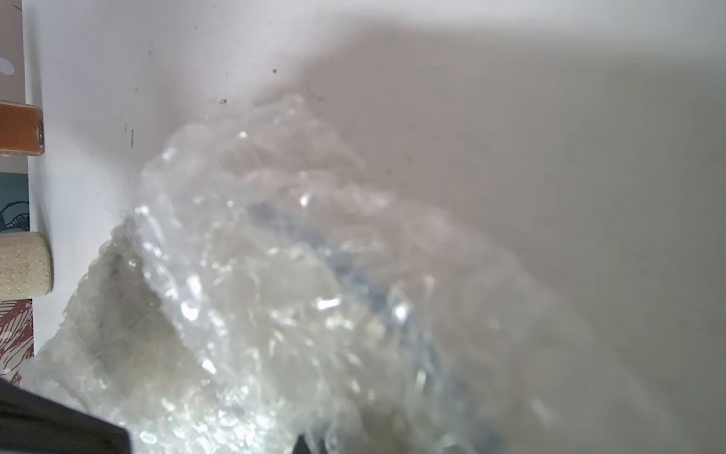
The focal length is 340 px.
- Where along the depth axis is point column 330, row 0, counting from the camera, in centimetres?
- 9.4 cm
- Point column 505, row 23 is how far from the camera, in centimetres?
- 7.2 cm
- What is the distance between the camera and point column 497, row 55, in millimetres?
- 73 mm
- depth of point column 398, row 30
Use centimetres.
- 8.4 cm
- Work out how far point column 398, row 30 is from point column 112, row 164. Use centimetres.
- 19.4 cm
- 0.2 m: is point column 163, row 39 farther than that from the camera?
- no
